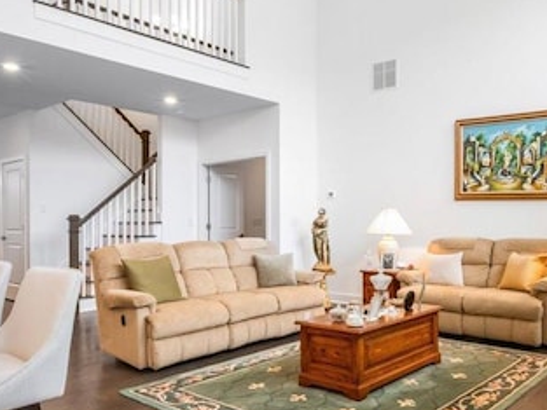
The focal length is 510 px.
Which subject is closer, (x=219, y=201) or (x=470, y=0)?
(x=470, y=0)

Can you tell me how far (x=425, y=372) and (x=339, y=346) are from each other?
826 mm

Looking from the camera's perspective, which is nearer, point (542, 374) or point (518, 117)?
point (542, 374)

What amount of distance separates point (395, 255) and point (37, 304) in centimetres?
427

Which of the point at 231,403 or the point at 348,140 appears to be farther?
the point at 348,140

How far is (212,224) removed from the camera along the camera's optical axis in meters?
7.92

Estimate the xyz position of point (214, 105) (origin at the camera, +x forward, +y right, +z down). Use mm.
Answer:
(6875, -746, -1300)

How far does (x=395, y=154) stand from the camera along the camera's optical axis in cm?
627

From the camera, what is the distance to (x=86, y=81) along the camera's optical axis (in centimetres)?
575

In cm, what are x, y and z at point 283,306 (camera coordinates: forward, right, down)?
(477, 12, 96)

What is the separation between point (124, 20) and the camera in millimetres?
5487

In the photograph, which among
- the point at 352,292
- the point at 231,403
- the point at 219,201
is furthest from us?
the point at 219,201

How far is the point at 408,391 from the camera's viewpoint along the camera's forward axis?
318cm

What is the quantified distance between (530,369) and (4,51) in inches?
204

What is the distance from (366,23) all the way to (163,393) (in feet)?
17.3

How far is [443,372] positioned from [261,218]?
5988mm

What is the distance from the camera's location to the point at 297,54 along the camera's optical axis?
7.04m

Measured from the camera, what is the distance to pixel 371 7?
665 cm

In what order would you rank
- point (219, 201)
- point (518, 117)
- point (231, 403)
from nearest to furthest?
point (231, 403) → point (518, 117) → point (219, 201)

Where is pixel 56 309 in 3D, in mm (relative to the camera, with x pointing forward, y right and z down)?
(1875, -752, 373)

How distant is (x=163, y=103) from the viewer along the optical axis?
6804mm

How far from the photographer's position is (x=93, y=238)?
6962mm

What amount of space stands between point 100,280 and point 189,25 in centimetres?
318
